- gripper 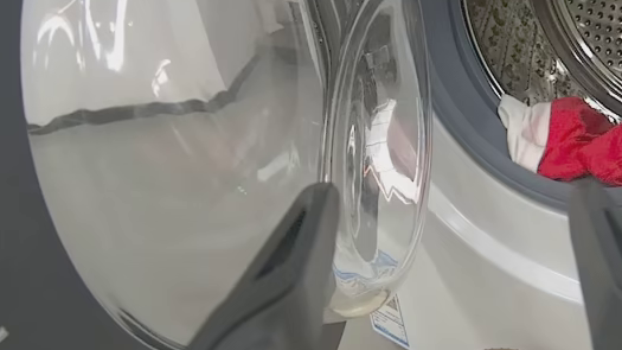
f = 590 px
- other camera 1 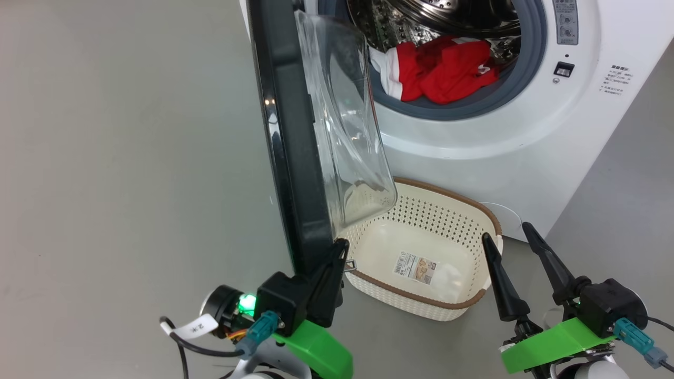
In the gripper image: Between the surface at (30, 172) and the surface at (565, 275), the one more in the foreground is the surface at (30, 172).
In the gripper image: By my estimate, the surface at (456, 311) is 632 mm from the camera.
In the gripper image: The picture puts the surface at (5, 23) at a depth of 220 mm.
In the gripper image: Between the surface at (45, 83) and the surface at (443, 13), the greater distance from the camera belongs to the surface at (443, 13).
